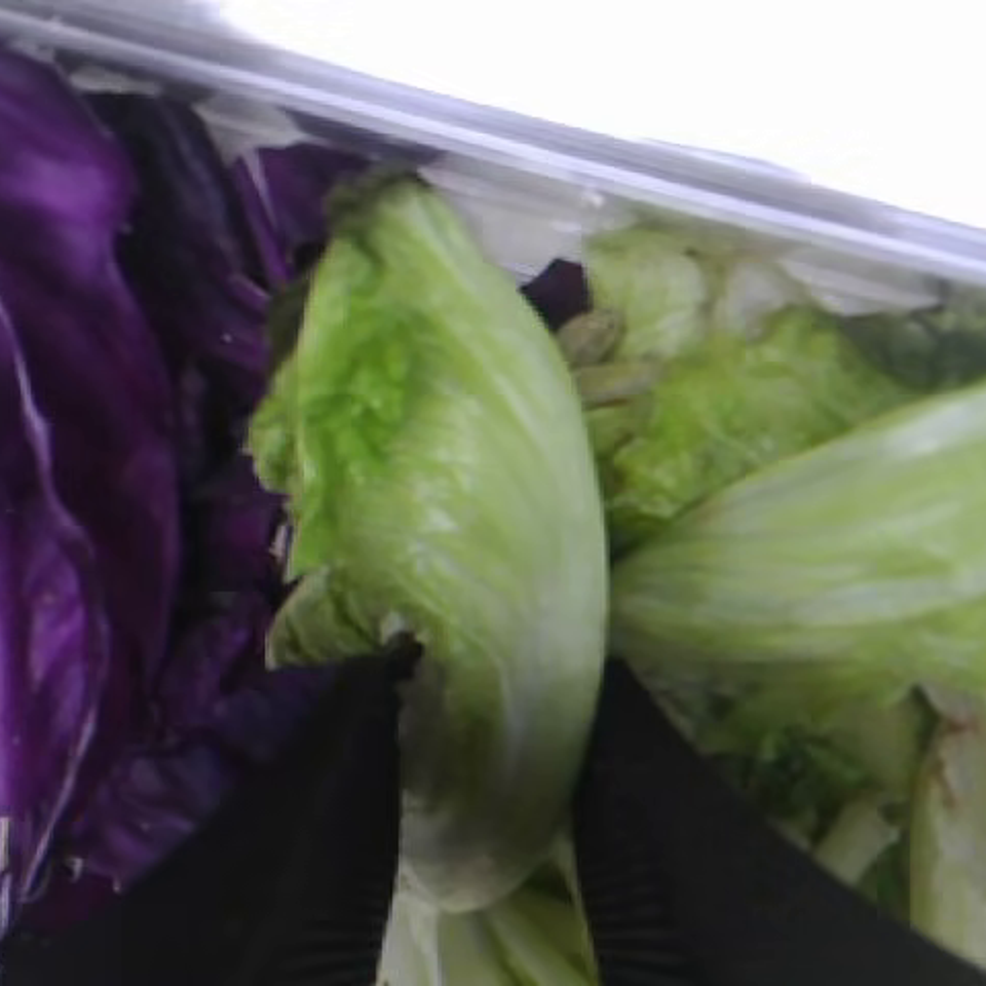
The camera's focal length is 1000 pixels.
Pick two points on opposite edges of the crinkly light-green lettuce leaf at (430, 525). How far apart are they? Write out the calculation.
Physical size ≈ 8.5 cm
Edges: (401, 182), (463, 910)
Size in pixels = sqrt((463 - 401)^2 + (910 - 182)^2) = 731 px
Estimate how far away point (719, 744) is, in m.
0.118
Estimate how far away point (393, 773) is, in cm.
10.9
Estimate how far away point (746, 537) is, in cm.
10.7
